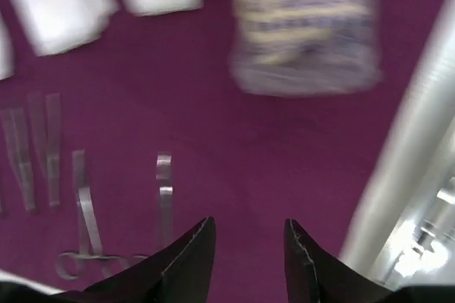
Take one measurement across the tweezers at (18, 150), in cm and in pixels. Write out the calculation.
Actual size ≈ 9.1 cm
Opposite edges: (11, 109), (30, 211)
Size in pixels = √((30 - 11)² + (211 - 109)²) = 104 px
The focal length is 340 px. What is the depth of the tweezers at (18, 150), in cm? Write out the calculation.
Depth = focal length × actual size / size in pixels = 340 × 9.1 / 104 = 29.8 cm
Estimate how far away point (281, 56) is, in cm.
22.9
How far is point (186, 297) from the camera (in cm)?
9.3
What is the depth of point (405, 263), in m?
0.283
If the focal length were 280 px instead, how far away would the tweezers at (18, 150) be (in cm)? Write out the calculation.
Depth = focal length × actual size / size in pixels = 280 × 9.1 / 104 = 24.5 cm
